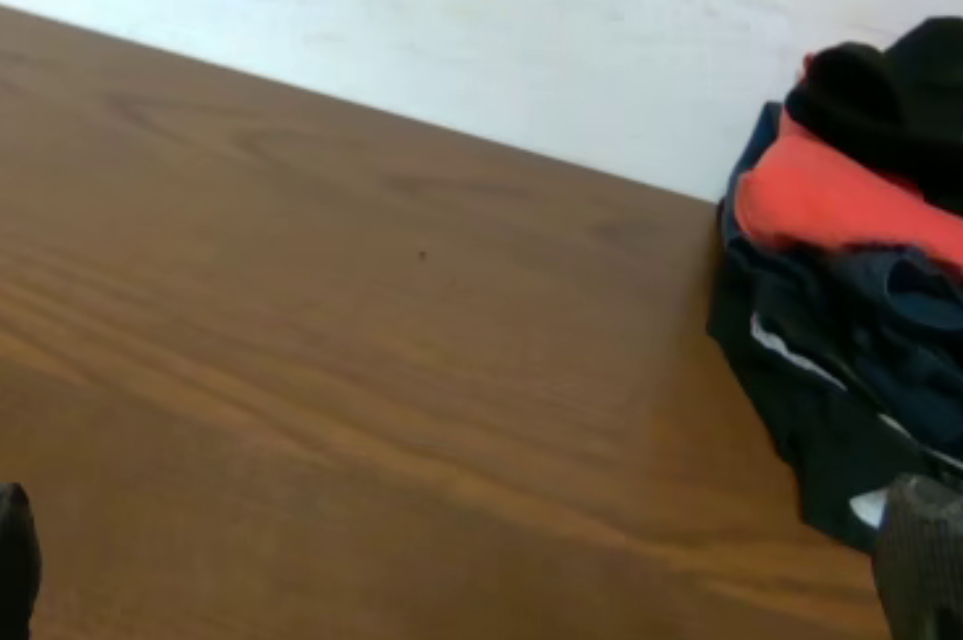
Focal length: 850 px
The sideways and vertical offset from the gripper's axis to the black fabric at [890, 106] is 19.8 centimeters right and 3.4 centimeters down.
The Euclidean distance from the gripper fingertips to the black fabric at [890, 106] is 36.3 centimeters.
